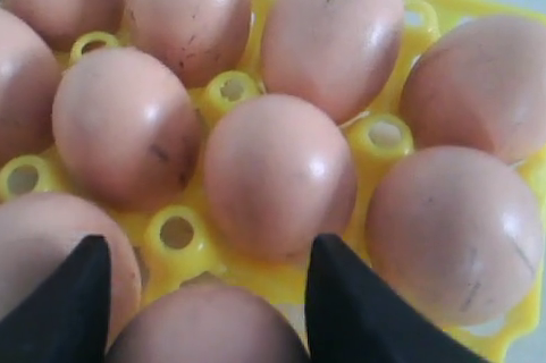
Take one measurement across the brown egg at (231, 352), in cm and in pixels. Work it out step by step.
Physical size ≈ 3.6 cm
Opposite edges: (109, 352), (305, 352)
Apparent size = 305 − 109 = 196 px
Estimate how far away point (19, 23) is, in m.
0.192
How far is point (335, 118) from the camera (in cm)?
18.5
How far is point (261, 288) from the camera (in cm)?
17.1
